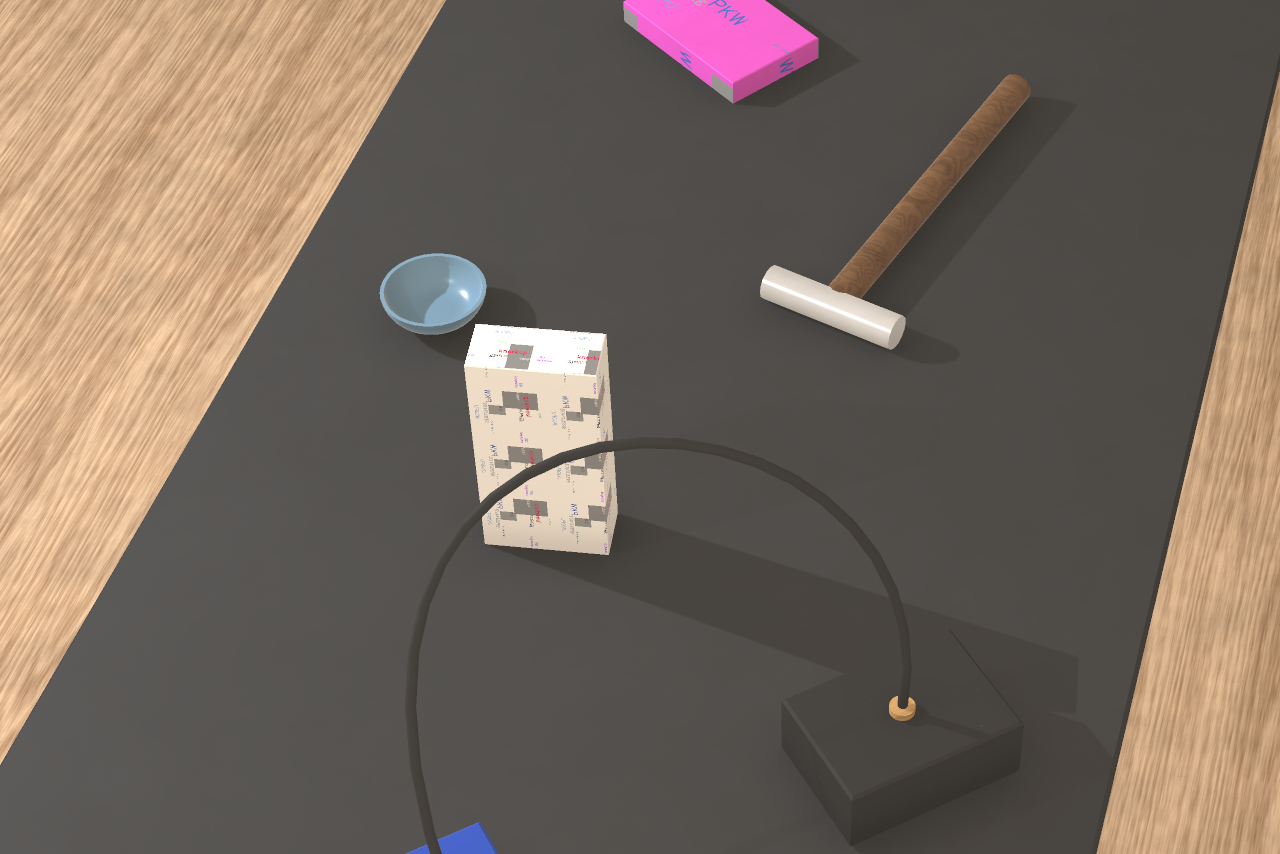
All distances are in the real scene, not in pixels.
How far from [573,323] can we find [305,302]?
0.683ft

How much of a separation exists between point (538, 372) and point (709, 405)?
24.9cm

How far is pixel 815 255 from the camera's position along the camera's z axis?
6.882 ft

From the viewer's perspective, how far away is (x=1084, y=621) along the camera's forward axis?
1.834 m

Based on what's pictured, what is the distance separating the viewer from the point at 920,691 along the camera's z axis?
173.2 cm

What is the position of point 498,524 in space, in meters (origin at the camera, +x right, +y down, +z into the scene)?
(-0.098, 0.067, 1.884)

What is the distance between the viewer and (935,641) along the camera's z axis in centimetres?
176.0

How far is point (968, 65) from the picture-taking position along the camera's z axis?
225.3cm

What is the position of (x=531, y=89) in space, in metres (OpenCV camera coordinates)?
(-0.090, -0.279, 2.252)

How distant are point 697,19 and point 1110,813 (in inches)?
40.01

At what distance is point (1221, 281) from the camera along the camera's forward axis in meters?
2.060

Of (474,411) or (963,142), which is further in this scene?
(963,142)

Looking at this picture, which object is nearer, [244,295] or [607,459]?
[607,459]

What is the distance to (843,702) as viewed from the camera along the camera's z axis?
5.669 feet

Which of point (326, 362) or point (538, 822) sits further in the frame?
point (326, 362)

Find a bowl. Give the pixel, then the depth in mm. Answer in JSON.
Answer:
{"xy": [433, 293], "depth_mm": 2078}

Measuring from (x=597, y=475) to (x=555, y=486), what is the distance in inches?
1.30

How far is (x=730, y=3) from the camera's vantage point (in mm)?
2287
